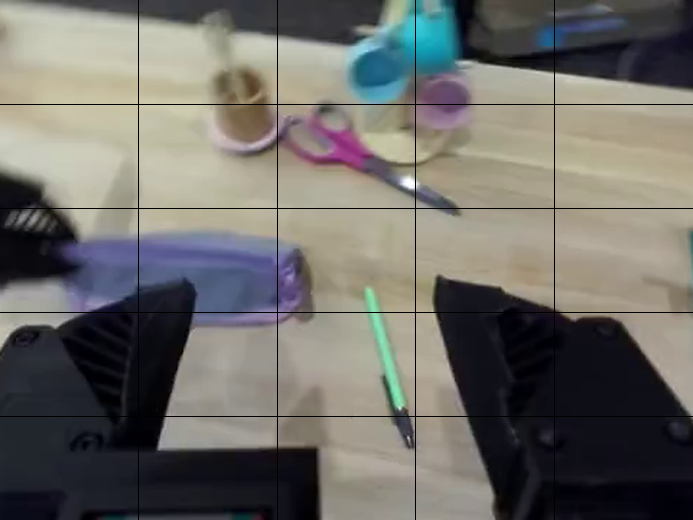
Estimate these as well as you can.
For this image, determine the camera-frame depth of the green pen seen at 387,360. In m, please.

roughly 0.474 m

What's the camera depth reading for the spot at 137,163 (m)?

roughly 0.552 m

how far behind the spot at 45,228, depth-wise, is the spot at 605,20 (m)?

roughly 1.318 m

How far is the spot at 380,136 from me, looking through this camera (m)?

roughly 0.570 m

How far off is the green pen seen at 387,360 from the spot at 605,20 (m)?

roughly 1.694 m

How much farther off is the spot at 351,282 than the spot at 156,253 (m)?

roughly 0.104 m

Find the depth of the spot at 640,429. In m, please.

roughly 0.112 m

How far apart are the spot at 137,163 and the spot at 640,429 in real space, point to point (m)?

roughly 0.541 m

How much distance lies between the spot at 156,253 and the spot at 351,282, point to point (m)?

roughly 0.187 m

